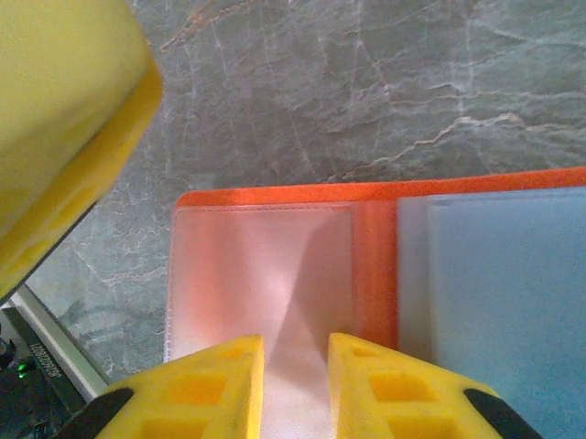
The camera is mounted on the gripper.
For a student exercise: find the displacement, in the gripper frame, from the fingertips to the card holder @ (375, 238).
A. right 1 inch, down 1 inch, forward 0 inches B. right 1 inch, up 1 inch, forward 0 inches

B. right 1 inch, up 1 inch, forward 0 inches

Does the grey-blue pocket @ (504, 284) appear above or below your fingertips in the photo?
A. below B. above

B. above

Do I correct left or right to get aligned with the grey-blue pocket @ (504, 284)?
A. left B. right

B. right

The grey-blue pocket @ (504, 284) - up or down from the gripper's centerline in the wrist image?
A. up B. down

A. up

